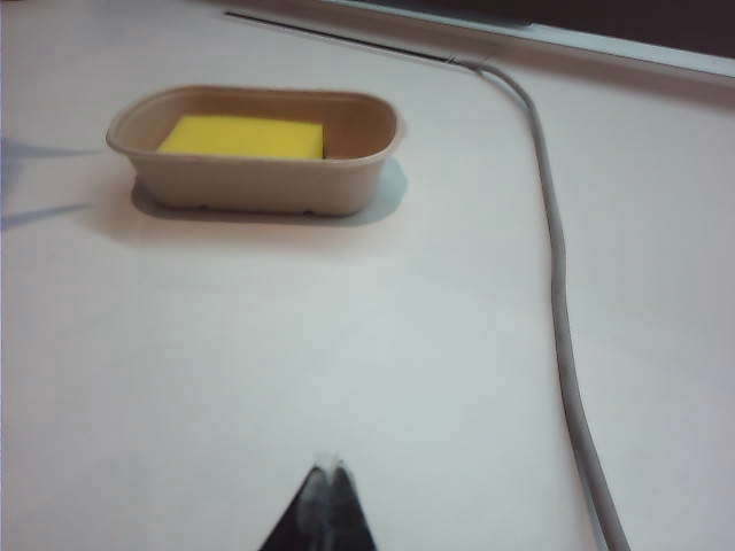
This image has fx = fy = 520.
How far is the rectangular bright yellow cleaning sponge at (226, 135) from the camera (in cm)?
37.1
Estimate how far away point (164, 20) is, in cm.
68.4
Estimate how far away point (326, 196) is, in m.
0.34
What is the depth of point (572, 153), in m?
0.43
